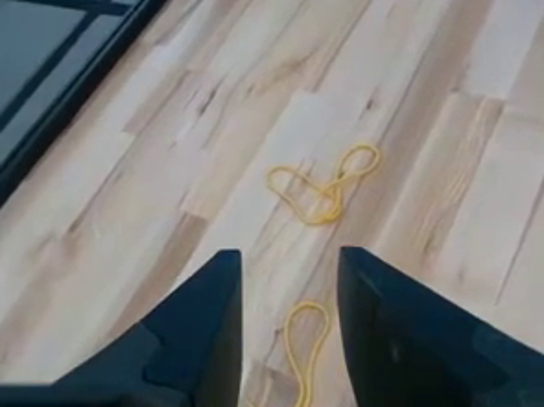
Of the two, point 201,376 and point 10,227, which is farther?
point 10,227

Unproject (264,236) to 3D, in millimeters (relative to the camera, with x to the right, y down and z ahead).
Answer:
(-7, 25, 466)

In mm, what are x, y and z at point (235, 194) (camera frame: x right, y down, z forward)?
(-32, -8, 499)

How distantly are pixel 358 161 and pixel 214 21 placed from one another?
0.263 metres

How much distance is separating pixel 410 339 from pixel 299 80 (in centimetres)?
49.2

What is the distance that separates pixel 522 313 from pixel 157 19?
497mm

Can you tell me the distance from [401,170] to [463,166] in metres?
0.045

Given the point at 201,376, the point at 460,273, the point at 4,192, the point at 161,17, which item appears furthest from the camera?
the point at 161,17

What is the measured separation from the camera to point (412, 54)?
0.526 meters

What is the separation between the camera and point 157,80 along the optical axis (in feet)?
2.006

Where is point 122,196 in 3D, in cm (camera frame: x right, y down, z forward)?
(-13.6, -0.7, 53.5)

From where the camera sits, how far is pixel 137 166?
55.1 cm

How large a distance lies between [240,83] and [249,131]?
2.57 inches

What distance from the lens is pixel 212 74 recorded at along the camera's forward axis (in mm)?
591

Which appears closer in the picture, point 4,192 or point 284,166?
point 284,166

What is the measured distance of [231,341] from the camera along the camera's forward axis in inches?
3.28

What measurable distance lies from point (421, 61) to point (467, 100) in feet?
0.200

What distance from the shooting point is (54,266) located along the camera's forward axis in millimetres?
515

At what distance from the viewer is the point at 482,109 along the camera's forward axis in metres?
0.472

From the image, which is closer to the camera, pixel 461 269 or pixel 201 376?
pixel 201 376

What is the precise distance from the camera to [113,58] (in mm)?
650

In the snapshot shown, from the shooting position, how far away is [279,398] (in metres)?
0.395

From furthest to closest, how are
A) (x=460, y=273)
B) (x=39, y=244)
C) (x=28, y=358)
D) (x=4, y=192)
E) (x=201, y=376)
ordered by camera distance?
(x=4, y=192) → (x=39, y=244) → (x=28, y=358) → (x=460, y=273) → (x=201, y=376)
